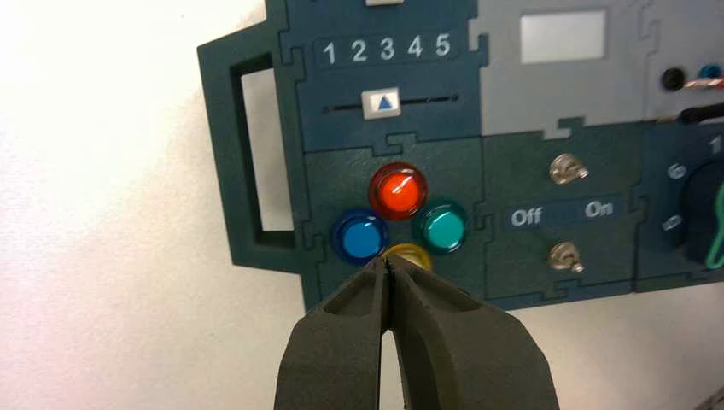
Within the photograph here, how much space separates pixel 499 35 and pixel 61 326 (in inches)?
14.84

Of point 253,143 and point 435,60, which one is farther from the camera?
point 253,143

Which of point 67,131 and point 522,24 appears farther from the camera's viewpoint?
point 67,131

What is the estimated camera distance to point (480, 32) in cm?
19.5

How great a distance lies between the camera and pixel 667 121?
0.704 feet

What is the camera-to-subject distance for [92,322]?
0.294m

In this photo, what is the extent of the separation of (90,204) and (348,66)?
0.227 metres

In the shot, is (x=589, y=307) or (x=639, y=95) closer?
(x=639, y=95)

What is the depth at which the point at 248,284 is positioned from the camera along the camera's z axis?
0.300m

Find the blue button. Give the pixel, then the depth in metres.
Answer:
(359, 237), 0.201 metres

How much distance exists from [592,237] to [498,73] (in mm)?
115

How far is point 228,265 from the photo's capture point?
29.5 centimetres

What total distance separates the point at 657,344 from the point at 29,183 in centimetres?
55.4

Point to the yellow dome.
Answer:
(414, 255)

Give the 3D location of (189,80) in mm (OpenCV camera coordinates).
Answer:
(-124, -91, 267)

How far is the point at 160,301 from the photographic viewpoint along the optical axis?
11.64 inches

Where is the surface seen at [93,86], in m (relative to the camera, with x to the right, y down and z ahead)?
(-0.191, -0.086, 0.262)

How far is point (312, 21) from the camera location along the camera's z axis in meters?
0.184

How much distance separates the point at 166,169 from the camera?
0.277 m
